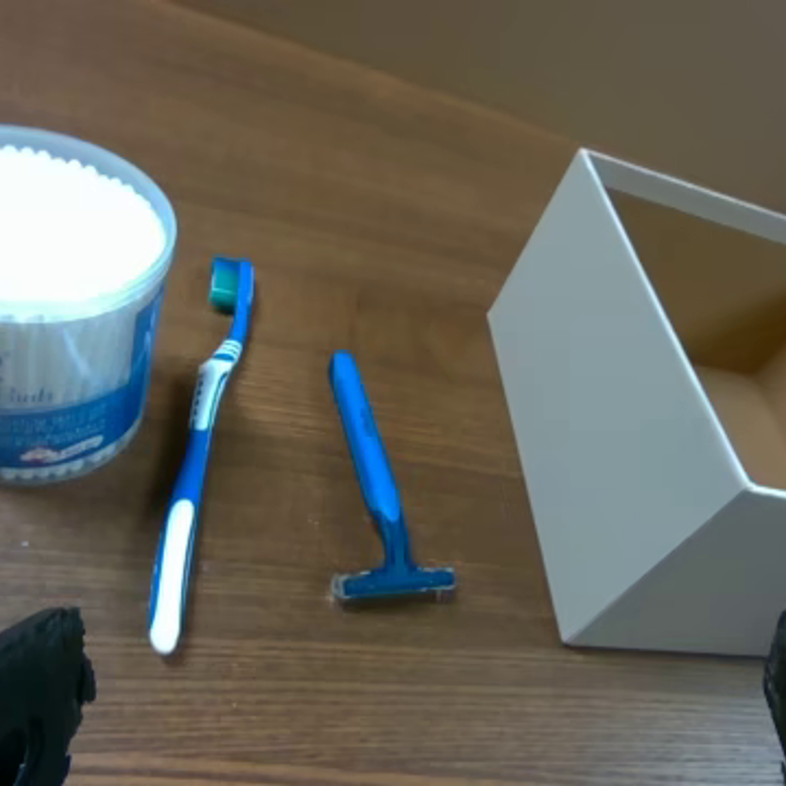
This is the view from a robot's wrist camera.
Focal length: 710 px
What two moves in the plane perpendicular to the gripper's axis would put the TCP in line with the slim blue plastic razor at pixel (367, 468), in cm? To line the gripper up with the slim blue plastic razor at pixel (367, 468) in its own frame, it should move 2.6 cm to the left and 7.2 cm down.
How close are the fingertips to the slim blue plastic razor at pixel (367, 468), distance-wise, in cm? Close to 17.7 cm.
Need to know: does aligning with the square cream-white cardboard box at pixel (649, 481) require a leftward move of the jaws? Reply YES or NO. NO
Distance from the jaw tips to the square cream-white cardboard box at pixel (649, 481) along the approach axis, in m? 0.122 m from the fingertips.
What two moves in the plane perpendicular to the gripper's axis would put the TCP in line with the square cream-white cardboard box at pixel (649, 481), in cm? It's 6.9 cm to the right and 5.3 cm down in the gripper's frame.
